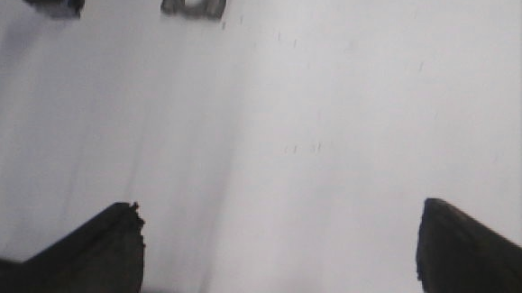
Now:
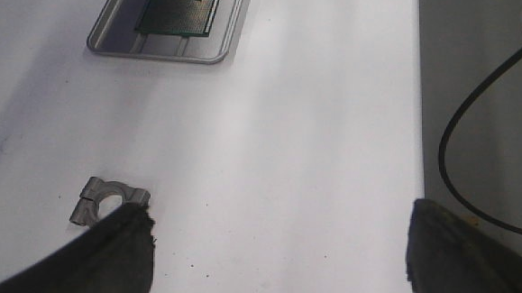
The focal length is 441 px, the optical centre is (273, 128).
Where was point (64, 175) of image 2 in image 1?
out of view
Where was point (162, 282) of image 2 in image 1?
[252, 56]
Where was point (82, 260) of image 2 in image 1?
on the gripper
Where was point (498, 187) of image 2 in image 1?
out of view
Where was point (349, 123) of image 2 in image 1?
out of view
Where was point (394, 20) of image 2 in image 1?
out of view
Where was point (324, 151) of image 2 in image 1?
out of view
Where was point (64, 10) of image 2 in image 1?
out of view
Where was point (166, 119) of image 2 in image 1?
out of view
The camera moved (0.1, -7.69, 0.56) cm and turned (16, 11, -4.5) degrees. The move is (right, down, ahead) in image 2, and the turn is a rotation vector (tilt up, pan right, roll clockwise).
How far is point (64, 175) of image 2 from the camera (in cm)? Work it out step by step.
In image 1: out of view, so can't triangulate
Depth ~ 37.7 cm
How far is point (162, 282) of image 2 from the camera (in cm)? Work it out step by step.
In image 1: (252, 56)
Lens distortion: small
Without the rotation = (252, 56) rotated by (-16, -11, 4.5) degrees = (166, 175)
Parallax in y = 175 - 282 = -107 px
Pixels from centre = 175 - 128 = 47 px
Depth = (focal length * move down - pixels from centre * move ahead) / parallax = (441 * (-7.69) - 47 * 0.56) / (-107) = (-3391.29 - 26.32) / (-107) = -3417.61 / (-107) = 31.9 cm
